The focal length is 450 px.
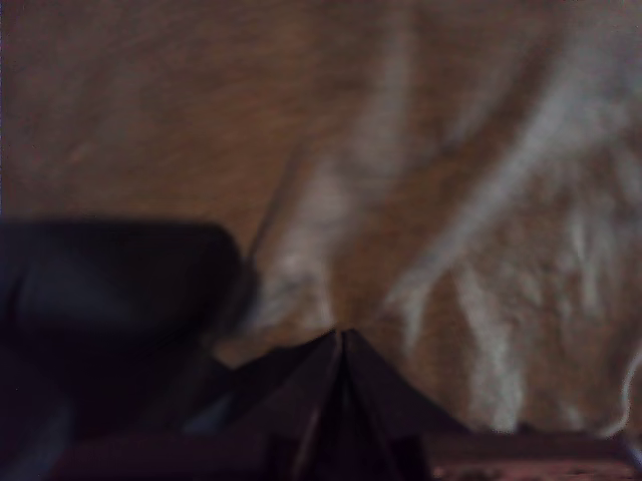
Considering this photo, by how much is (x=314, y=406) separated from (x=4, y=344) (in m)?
0.085

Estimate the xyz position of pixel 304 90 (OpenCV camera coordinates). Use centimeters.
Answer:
(-0.8, -4.5, 12.8)

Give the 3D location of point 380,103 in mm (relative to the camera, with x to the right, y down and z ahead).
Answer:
(14, -42, 129)

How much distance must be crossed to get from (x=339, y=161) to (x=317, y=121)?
1.3cm

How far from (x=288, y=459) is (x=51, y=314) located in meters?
0.086

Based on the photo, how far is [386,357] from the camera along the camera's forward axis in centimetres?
13.3

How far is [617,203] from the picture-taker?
0.133 m

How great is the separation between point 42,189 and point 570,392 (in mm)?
160

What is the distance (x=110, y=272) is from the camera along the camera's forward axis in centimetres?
12.1

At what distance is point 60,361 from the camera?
121 millimetres

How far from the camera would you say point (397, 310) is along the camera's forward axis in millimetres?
133

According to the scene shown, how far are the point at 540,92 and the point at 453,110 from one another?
0.080 ft

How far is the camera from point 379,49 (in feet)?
0.413

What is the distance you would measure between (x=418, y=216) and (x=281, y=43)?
0.201ft

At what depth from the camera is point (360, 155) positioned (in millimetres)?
130

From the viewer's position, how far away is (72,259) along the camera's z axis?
0.390 feet

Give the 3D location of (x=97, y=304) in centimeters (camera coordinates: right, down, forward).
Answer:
(-6.2, 1.4, 12.1)

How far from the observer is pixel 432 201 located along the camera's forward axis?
13.2 centimetres
